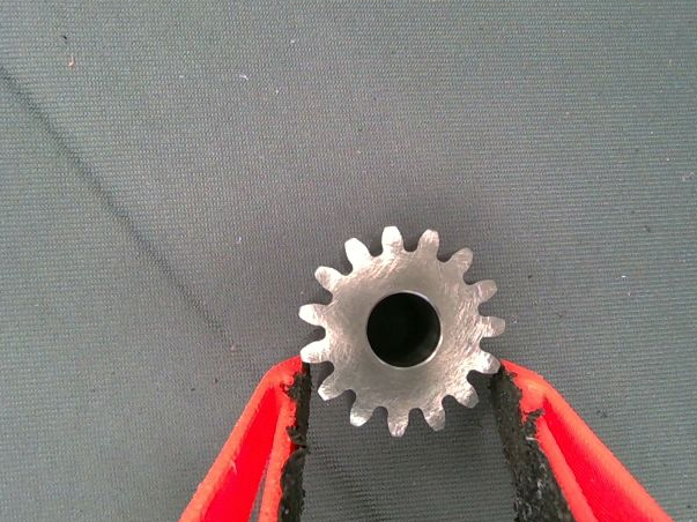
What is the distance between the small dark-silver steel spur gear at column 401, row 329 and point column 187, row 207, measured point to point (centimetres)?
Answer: approx. 5.8 cm
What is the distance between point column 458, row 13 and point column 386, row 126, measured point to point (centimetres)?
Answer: approx. 3.6 cm
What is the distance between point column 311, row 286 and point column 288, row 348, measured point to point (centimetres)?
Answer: approx. 1.5 cm
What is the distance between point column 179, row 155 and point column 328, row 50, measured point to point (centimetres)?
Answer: approx. 4.5 cm
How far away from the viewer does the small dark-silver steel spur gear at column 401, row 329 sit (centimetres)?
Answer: approx. 10.1 cm
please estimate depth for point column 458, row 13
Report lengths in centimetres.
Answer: approx. 11.5 cm
